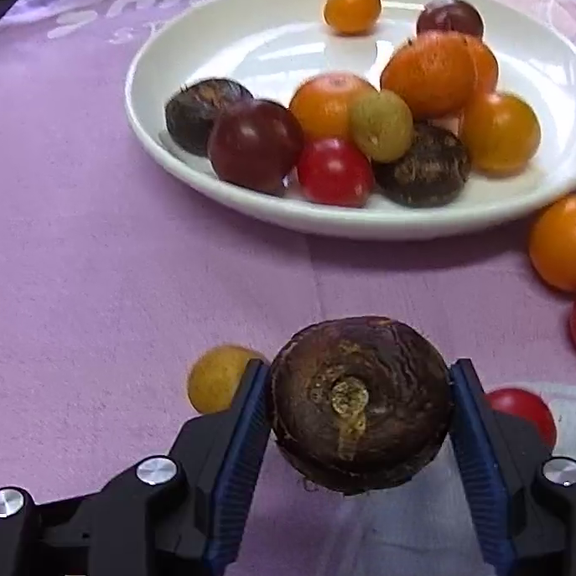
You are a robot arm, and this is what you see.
If the robot exchanged the positions of the brown wrinkled passion fruit at [362, 401] and the orange tomato at [572, 246], would the brown wrinkled passion fruit at [362, 401] appear on the right or left of the orange tomato at [572, 246]?
A) left
B) right
B
If the robot pushed the brown wrinkled passion fruit at [362, 401] sideways toward the orange tomato at [572, 246], would it push to the left or right, as seen by the camera?
A) right
B) left
A
If the photo were a map with north at the top, would the brown wrinkled passion fruit at [362, 401] be south of the orange tomato at [572, 246]?
A) no
B) yes
B
Moving straight from the camera at a steady speed, which of the orange tomato at [572, 246] or the brown wrinkled passion fruit at [362, 401] would be reached sooner?
A) the orange tomato
B) the brown wrinkled passion fruit
B
